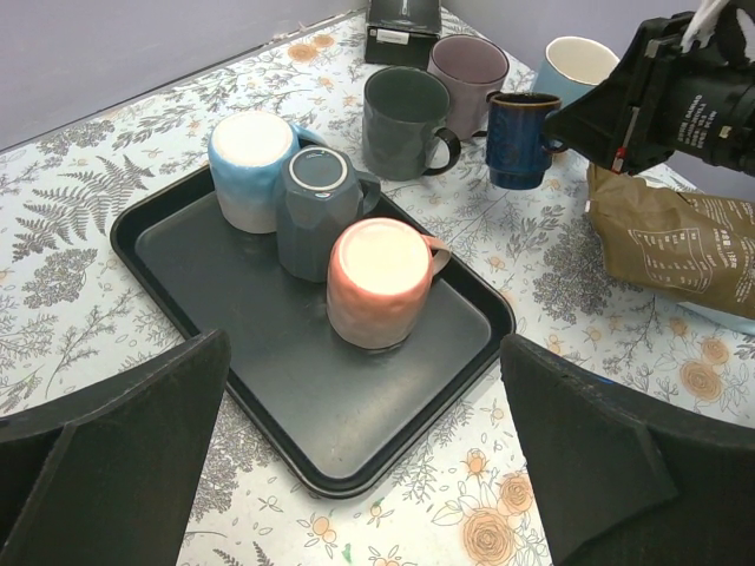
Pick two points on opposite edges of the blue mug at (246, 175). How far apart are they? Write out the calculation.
Actual size ≈ 10.9 cm
Endpoints: (223, 215), (280, 118)
Size in pixels = √((280 − 223)² + (215 − 118)²) = 113 px
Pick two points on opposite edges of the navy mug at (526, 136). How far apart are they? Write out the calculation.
Actual size ≈ 8.7 cm
Endpoints: (526, 93), (526, 189)
Size in pixels = 189 − 93 = 96 px
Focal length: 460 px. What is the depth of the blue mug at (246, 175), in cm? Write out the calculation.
Distance from the camera = focal length × actual size ÷ size in pixels = 460 × 10.9 ÷ 113 = 44.4 cm
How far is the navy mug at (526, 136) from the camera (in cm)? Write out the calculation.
Distance from the camera = focal length × actual size ÷ size in pixels = 460 × 8.7 ÷ 96 = 41.7 cm
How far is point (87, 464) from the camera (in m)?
0.076
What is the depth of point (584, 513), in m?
0.093
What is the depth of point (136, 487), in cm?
9.2
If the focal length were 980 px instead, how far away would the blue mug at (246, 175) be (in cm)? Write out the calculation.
Distance from the camera = focal length × actual size ÷ size in pixels = 980 × 10.9 ÷ 113 = 94.5 cm
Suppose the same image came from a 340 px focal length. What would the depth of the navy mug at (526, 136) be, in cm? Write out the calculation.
Distance from the camera = focal length × actual size ÷ size in pixels = 340 × 8.7 ÷ 96 = 30.8 cm
